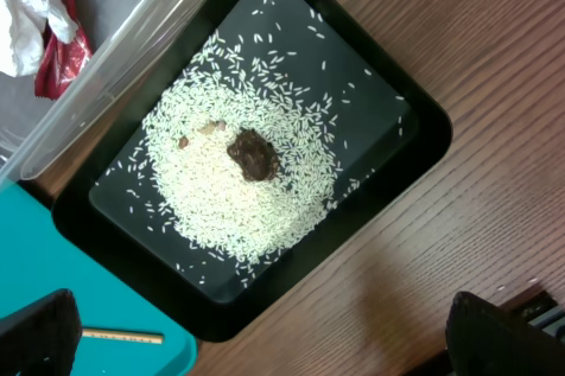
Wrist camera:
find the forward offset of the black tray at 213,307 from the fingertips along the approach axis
That'd be 20.6 cm.

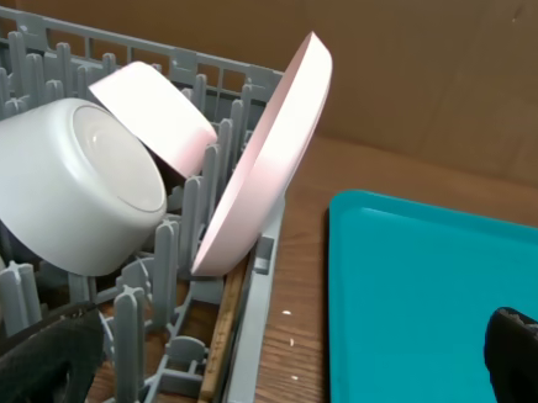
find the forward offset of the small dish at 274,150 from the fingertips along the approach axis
That'd be 12.7 cm.

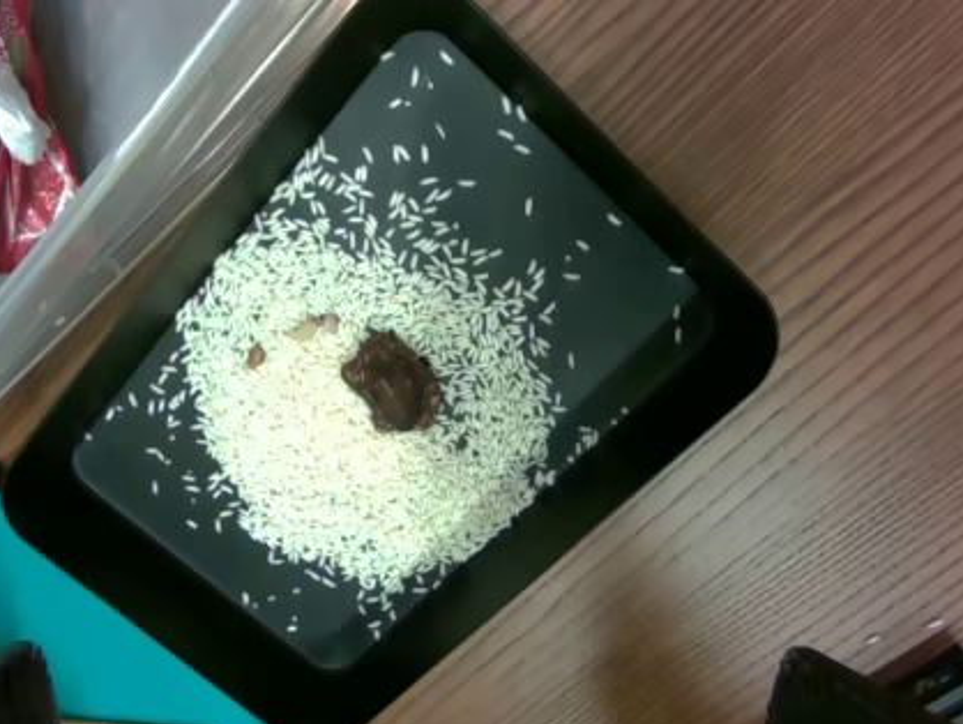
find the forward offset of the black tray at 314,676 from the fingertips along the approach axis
That'd be 20.7 cm.

